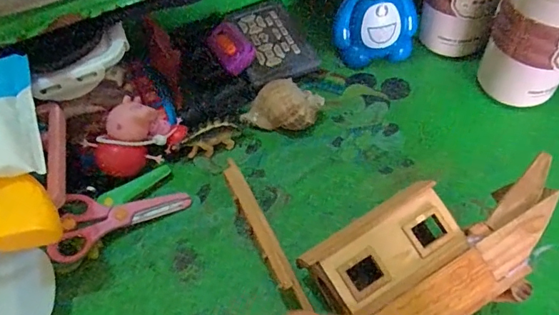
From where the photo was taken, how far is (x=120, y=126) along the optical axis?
1.301ft

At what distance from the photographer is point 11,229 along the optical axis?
0.291 m

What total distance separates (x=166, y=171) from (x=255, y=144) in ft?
0.299

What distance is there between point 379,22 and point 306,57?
85 millimetres

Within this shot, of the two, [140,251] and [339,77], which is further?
[339,77]

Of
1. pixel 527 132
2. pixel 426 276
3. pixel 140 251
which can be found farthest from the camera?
pixel 527 132

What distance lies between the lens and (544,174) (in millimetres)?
319

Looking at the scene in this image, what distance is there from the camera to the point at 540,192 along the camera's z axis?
0.313 m

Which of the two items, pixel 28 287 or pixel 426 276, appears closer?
pixel 426 276

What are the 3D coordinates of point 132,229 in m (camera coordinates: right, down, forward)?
(-0.131, 0.064, 0.396)

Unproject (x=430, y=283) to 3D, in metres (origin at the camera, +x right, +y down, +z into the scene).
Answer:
(0.096, 0.080, 0.284)

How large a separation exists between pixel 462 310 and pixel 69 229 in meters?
0.313

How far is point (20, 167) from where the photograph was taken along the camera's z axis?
308mm

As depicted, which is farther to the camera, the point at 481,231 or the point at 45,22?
the point at 45,22

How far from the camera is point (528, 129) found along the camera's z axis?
42.8 centimetres

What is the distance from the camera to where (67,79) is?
0.371m

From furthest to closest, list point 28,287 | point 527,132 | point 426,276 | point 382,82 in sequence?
point 382,82 → point 527,132 → point 28,287 → point 426,276

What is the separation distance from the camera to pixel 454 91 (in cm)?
46.7

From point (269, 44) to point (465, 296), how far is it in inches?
13.00

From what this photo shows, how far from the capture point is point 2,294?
349mm

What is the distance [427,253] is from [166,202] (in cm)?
23.4

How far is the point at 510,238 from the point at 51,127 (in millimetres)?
360

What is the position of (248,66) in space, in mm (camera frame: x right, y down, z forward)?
(-33, -100, 481)
